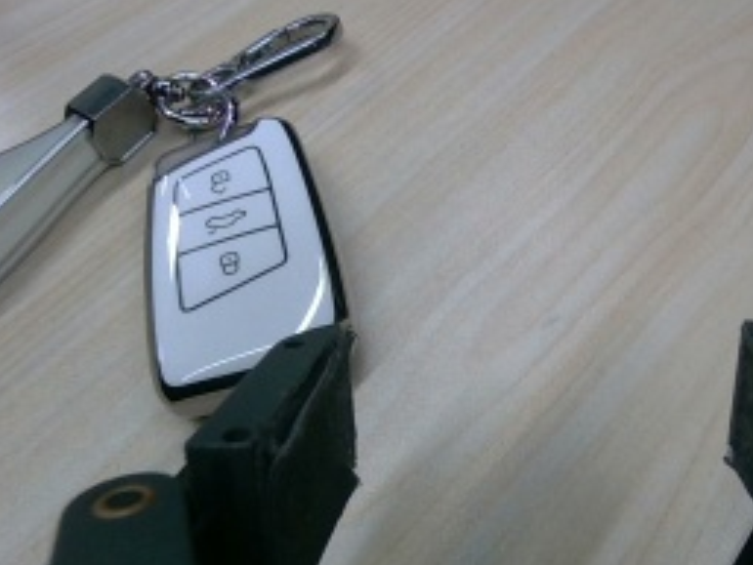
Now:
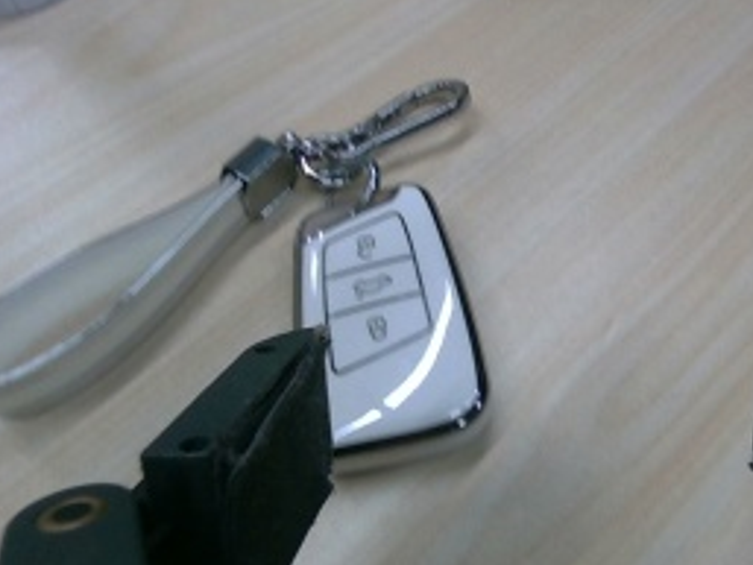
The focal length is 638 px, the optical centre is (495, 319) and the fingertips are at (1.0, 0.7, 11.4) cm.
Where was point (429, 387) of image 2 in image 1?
[283, 323]
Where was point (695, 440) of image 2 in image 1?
[573, 365]
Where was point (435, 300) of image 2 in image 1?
[292, 233]
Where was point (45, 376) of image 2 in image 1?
out of view
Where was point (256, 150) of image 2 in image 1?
[103, 88]
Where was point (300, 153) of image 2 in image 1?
[157, 92]
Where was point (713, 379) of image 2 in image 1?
[592, 303]
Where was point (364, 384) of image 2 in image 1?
[214, 320]
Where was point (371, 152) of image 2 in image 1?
[232, 89]
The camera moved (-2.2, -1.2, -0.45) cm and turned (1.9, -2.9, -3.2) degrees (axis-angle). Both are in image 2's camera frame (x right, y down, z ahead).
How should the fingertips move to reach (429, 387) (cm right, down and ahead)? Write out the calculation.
In image 1: (283, 323)
Lens distortion: small
With the camera's turn undone = (283, 323) rotated by (-1.9, 2.9, 3.2) degrees = (318, 333)
Parallax in x = 318 - 429 = -111 px
Pixels from centre = 318 - 495 = -177 px
Depth = (focal length * move right - pixels from centre * move ahead) / parallax = (638 * (-2.2) - (-177) * (-0.45)) / (-111) = (-1403.6 - 79.65) / (-111) = -1483.25 / (-111) = 13.4 cm
Right of the camera = (x - centre x) * depth / focal length = (429 - 495) * 13.4 / 638 = -1.4 cm
Down from the camera = (y - centre y) * depth / focal length = (387 - 319) * 13.4 / 638 = 1.4 cm
Offset = (right, down, depth) - fingertips = (-1.4, 1.4, 13.4) - (1.0, 0.7, 11.4) = (-2.4, 0.7, 2.0) cm
Between the fingers? no
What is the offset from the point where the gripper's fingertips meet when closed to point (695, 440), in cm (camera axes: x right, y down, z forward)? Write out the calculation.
In image 1: (573, 365)
Lens distortion: small
With the camera's turn undone = (573, 365) rotated by (-1.9, 2.9, 3.2) degrees = (603, 392)
Parallax in x = 603 - 695 = -92 px
Pixels from centre = 603 - 495 = 108 px
Depth = (focal length * move right - pixels from centre * move ahead) / parallax = (638 * (-2.2) - 108 * (-0.45)) / (-92) = (-1403.6 - (-48.6)) / (-92) = -1355 / (-92) = 14.7 cm
Right of the camera = (x - centre x) * depth / focal length = (695 - 495) * 14.7 / 638 = 4.6 cm
Down from the camera = (y - centre y) * depth / focal length = (440 - 319) * 14.7 / 638 = 2.8 cm
Offset = (right, down, depth) - fingertips = (4.6, 2.8, 14.7) - (1.0, 0.7, 11.4) = (3.6, 2.1, 3.3) cm
Between the fingers? no
